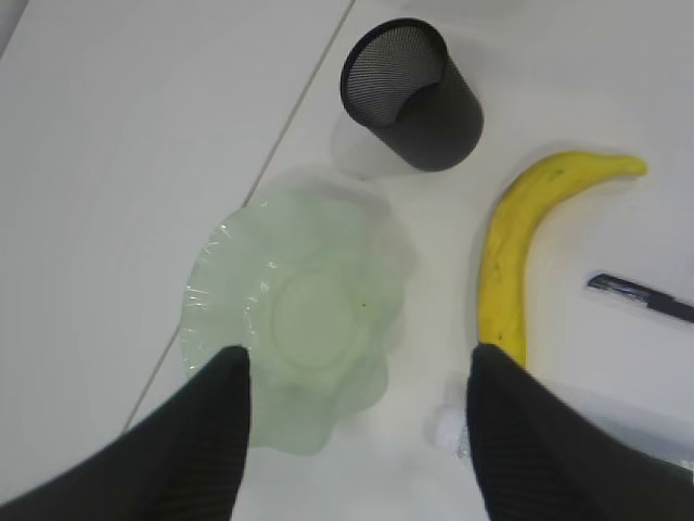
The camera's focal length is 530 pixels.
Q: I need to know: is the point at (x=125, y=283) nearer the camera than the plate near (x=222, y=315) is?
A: No.
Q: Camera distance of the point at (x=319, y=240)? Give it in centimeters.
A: 47.9 cm.
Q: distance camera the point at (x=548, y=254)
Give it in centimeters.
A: 40.3 cm.
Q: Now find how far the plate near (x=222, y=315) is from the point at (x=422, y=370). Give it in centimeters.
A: 19.7 cm.
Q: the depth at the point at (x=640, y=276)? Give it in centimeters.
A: 37.1 cm.
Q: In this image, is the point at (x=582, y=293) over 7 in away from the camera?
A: Yes.
